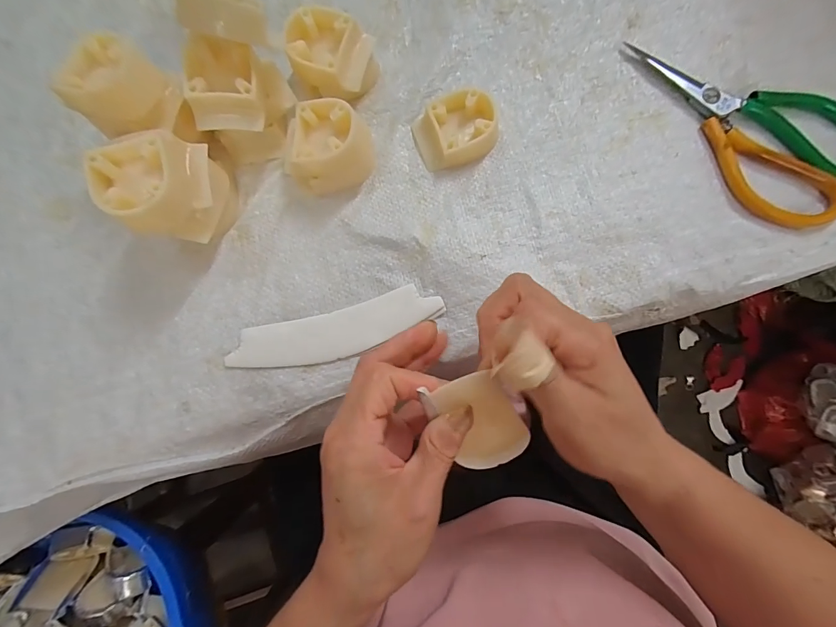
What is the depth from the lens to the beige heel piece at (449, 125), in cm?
28.4
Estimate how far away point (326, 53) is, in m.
0.267
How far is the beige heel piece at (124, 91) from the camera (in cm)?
24.2
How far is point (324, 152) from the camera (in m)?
0.251
